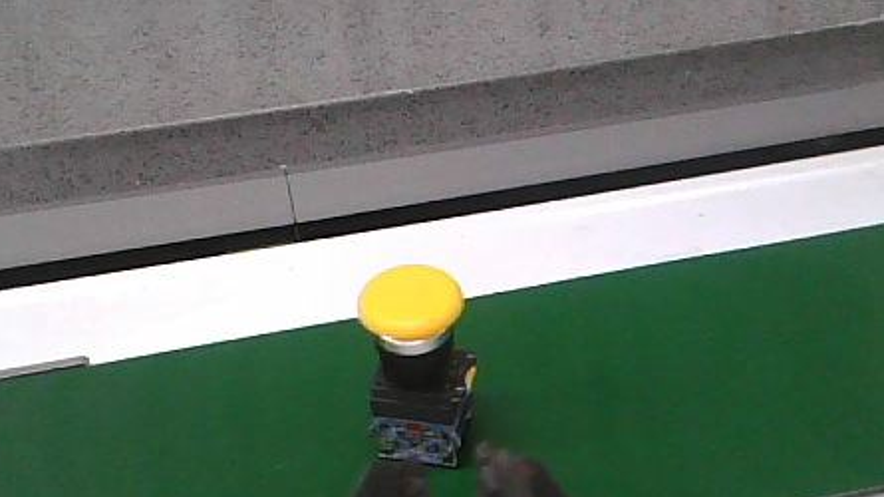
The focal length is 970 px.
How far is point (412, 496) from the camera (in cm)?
10.5
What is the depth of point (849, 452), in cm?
37.0
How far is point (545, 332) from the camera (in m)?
0.436
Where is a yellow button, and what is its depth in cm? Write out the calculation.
Pixel: (412, 303)
Edge pixels: (358, 302), (461, 302)
Size in pixels = 461 - 358 = 103 px
Real size ≈ 3.6 cm
Distance from the camera = focal length · real size / size in pixels = 970 · 3.6 / 103 = 33.9 cm
